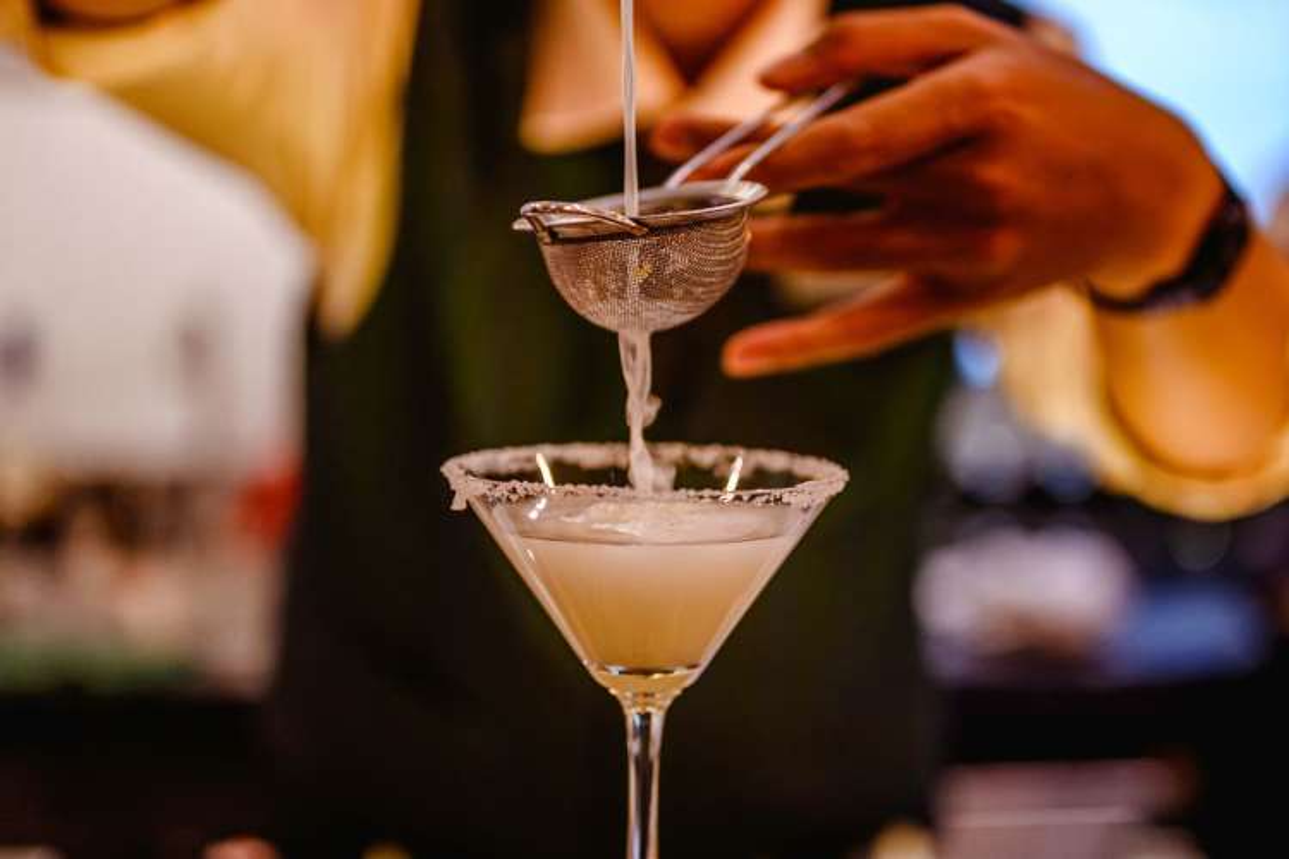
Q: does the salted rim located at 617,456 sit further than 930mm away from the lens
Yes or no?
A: No.
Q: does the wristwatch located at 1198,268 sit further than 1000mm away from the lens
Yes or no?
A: No.
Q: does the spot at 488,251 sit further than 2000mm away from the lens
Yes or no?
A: No.
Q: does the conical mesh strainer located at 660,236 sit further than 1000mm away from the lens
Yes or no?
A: No.
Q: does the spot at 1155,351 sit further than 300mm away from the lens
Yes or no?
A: Yes.
